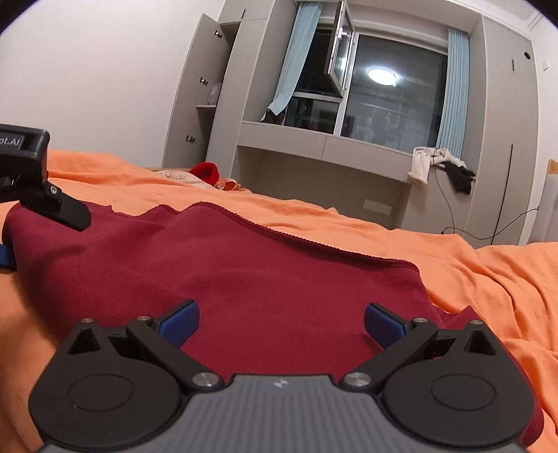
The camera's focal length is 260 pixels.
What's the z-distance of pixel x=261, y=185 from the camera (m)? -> The distance between the lens and pixel x=261, y=185 is 2.48 meters.
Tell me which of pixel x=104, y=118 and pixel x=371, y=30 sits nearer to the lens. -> Comparing pixel x=104, y=118 and pixel x=371, y=30, the smaller distance from the camera belongs to pixel x=104, y=118.
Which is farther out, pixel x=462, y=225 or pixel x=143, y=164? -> Depth comparison of pixel x=462, y=225 and pixel x=143, y=164: the farther is pixel x=143, y=164.
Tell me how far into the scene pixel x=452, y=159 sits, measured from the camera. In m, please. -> From where the picture was taken, pixel x=452, y=159 is about 1.53 meters away.
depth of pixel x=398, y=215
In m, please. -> The image puts pixel x=398, y=215 at a depth of 1.92 meters.
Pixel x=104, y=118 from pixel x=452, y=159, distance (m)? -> The direct distance between pixel x=104, y=118 and pixel x=452, y=159 works out to 2.47 meters.
